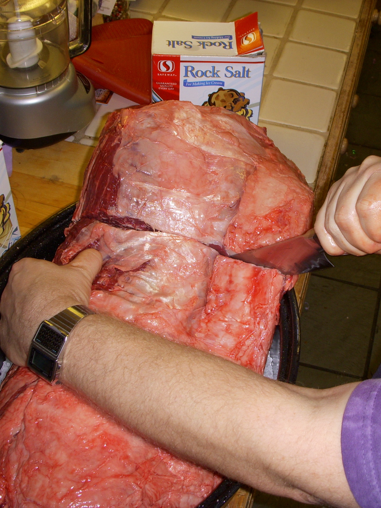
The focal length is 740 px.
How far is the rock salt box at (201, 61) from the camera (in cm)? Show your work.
Edges: (152, 67), (264, 67)
Real size ≈ 15.2 cm
Size in pixels = 264 − 152 = 112 px
Distance from the camera = focal length × real size / size in pixels = 740 × 15.2 / 112 = 100.4 cm
